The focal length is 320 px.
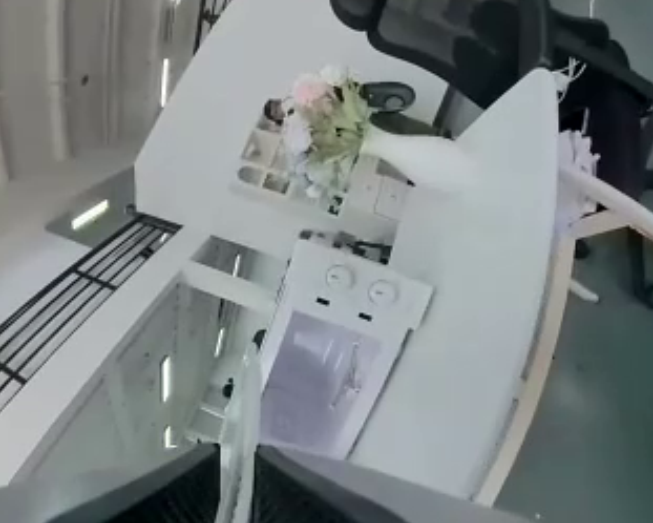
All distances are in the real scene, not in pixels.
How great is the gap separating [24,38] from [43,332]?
15.276 ft

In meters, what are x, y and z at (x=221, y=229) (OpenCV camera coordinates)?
(-1.460, -0.470, 4.330)

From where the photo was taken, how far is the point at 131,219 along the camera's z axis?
178.16 inches

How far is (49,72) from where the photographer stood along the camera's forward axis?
148.08 inches

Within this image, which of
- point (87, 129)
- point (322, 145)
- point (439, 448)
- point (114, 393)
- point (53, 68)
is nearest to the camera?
point (439, 448)

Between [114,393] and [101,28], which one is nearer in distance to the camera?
[114,393]

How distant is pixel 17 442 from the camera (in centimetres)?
148.2

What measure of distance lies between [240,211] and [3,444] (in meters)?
3.67

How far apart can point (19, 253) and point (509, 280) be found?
5173 millimetres

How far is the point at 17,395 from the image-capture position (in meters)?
1.73

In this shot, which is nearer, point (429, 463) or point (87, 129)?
point (429, 463)

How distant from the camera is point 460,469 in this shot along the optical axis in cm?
31.9

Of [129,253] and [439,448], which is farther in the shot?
[129,253]

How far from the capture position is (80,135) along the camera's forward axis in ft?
16.08

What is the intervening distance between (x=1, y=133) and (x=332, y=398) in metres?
6.21

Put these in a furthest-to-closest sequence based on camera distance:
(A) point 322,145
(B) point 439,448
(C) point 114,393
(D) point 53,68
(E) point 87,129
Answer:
(E) point 87,129 > (D) point 53,68 > (C) point 114,393 > (A) point 322,145 > (B) point 439,448

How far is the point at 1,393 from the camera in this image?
1.82 meters

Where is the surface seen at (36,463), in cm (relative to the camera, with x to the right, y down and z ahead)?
(-232.6, 166.3, 159.8)

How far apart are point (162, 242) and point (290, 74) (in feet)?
9.59

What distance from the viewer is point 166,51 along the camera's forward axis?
5411 millimetres

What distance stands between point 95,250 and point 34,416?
102.99 inches

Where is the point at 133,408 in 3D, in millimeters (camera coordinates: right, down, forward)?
(-2657, 2070, 3609)

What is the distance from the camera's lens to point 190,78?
11.323 ft
